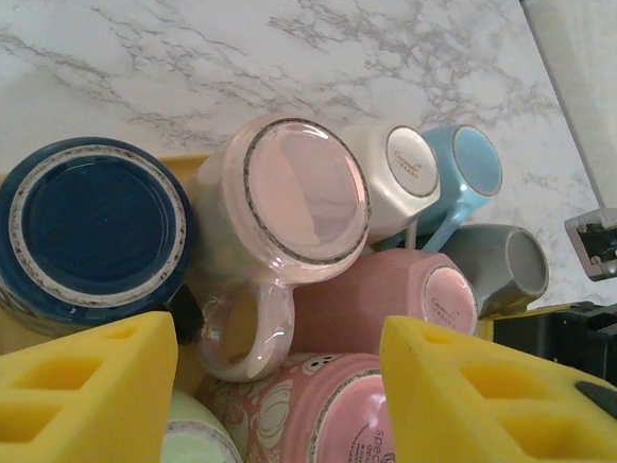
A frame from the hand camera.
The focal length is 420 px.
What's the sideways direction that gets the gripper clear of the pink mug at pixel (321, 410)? left
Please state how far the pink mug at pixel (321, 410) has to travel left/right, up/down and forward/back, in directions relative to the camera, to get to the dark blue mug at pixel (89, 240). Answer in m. 0.095 m left, then 0.067 m up, then 0.006 m forward
